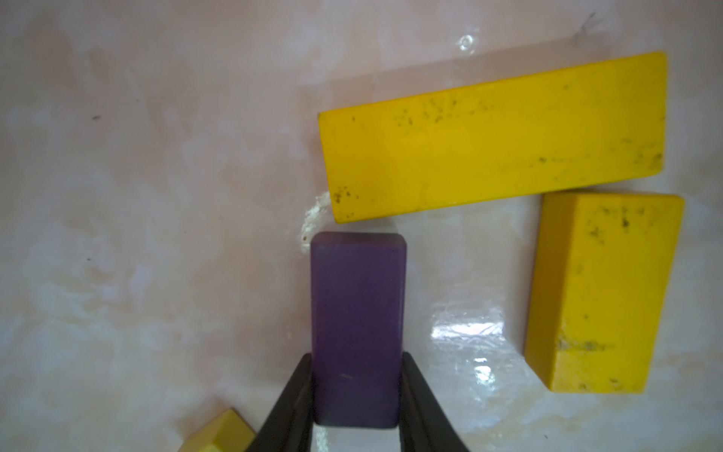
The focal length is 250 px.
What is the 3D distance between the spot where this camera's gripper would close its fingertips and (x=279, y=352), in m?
0.03

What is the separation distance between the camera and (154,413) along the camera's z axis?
0.341 ft

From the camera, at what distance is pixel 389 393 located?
0.258 ft

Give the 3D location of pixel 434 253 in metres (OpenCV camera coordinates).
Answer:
(0.027, 0.010, 0.088)

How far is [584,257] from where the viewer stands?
0.07 meters

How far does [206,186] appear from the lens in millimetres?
87

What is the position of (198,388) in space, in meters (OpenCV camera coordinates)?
(-0.064, 0.062, 0.101)

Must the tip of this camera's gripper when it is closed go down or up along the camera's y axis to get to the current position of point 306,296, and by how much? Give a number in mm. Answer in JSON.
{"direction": "up", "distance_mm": 25}

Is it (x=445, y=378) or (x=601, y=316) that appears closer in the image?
(x=601, y=316)

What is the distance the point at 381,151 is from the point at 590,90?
0.180ft

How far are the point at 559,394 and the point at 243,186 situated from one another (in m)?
0.14

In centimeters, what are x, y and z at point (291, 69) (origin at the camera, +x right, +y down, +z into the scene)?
(-2.1, -4.5, 7.9)

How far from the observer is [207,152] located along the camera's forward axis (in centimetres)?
8.5

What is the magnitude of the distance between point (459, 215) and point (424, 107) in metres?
0.04

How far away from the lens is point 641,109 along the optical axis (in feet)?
0.21

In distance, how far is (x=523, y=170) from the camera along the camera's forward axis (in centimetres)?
6.8

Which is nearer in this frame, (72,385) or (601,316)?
(601,316)

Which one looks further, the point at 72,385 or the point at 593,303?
the point at 72,385

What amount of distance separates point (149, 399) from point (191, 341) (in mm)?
33

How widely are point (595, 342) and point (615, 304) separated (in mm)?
12

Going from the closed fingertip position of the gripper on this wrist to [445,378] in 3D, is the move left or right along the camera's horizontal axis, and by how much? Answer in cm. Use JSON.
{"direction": "right", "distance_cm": 3.3}

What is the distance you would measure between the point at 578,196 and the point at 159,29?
0.13 m

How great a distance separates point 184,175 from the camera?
8.6 centimetres

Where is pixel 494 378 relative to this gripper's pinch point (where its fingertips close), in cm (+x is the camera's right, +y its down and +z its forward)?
(5.2, 0.5, 0.1)

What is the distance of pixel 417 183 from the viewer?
0.229 feet
